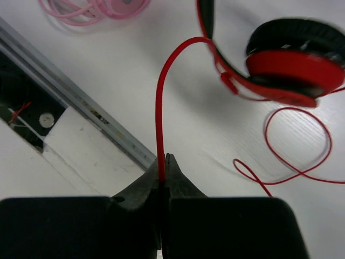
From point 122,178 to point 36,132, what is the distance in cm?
18.8

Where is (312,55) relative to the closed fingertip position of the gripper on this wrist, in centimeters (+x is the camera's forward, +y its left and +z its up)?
(1.5, -11.4, 7.8)

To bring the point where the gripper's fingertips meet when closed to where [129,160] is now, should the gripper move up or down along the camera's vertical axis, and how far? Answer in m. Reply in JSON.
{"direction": "down", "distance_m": 0.032}

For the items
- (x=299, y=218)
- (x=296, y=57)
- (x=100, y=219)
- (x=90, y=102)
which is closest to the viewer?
(x=100, y=219)

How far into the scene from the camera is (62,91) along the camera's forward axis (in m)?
0.40

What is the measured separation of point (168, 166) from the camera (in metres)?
0.12

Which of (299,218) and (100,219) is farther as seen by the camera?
(299,218)

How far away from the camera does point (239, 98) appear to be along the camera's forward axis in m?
0.35

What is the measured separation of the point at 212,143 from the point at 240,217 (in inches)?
12.98

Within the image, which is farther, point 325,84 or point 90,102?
point 90,102

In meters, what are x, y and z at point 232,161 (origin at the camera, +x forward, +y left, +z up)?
(0.352, -0.098, -0.051)

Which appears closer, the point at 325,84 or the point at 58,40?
the point at 325,84

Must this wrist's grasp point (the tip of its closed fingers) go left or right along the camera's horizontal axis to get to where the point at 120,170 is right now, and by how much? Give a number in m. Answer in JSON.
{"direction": "left", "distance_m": 0.091}

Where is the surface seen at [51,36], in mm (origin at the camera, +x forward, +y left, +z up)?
(395, 230, 177)

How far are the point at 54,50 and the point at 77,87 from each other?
0.281ft

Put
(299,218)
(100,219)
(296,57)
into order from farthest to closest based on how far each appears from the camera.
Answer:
1. (299,218)
2. (296,57)
3. (100,219)

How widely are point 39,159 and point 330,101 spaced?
0.52 meters

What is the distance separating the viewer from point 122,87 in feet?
1.24

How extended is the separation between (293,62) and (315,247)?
32.2 cm

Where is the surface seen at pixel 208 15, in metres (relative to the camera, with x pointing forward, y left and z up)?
(0.202, -0.034, 0.110)

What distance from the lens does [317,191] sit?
333mm

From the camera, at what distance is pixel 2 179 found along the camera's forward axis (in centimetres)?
42.6

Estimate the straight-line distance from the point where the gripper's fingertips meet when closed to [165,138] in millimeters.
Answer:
220

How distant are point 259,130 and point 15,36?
0.48m

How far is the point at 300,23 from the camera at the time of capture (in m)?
0.17

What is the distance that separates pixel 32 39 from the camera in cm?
40.1

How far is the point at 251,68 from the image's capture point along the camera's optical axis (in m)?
0.20
